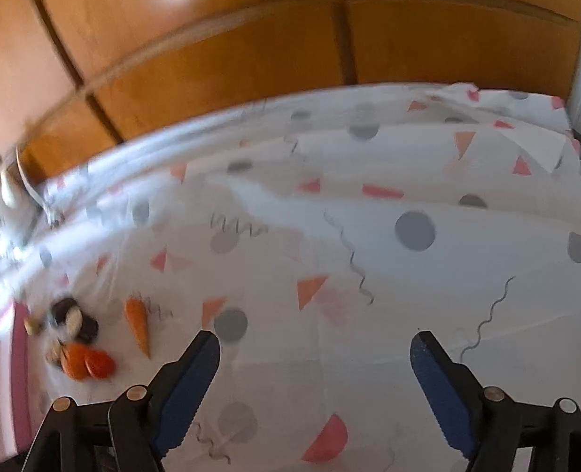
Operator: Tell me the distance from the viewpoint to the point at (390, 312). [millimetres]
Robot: 194 millimetres
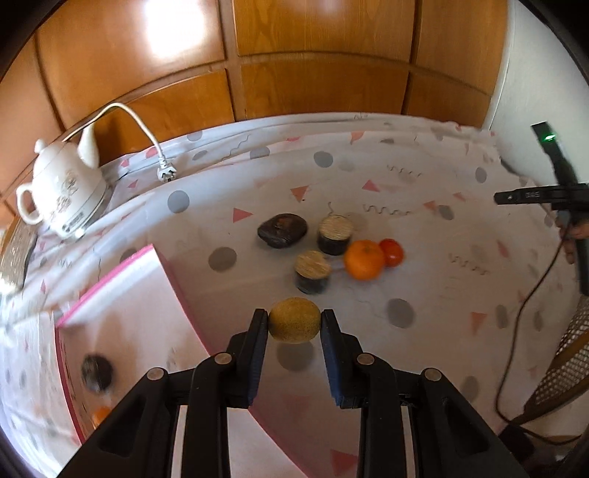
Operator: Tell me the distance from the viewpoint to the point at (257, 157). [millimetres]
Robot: 306 millimetres
